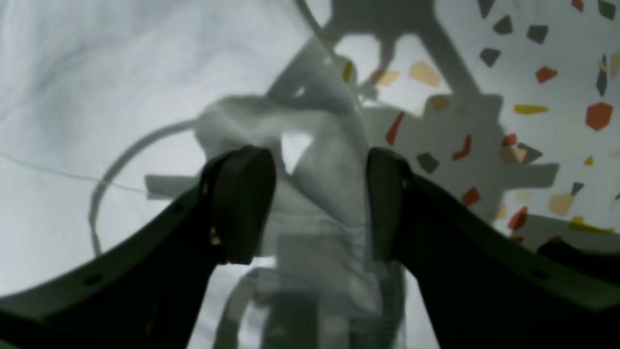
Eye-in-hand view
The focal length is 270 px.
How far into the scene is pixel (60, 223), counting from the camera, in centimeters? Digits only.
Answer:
14.8
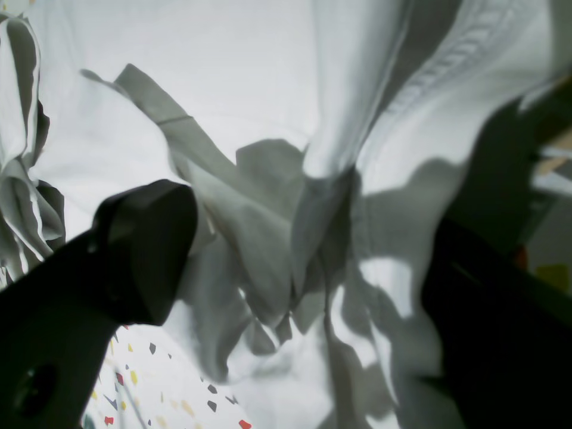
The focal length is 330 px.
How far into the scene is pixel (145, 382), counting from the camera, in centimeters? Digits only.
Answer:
20.1
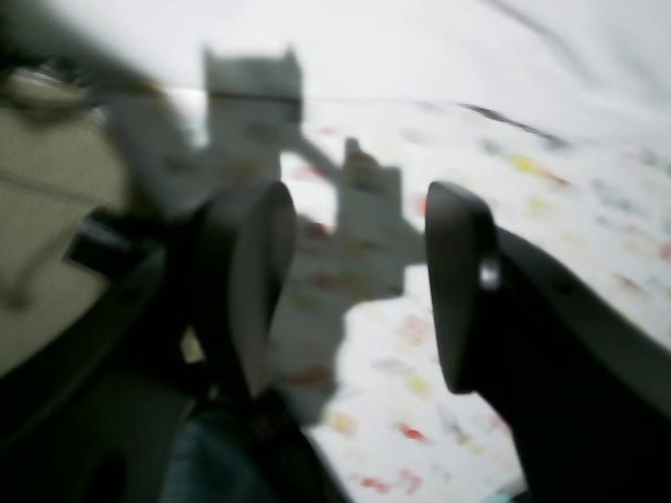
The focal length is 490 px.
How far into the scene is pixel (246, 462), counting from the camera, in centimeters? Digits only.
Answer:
26.1
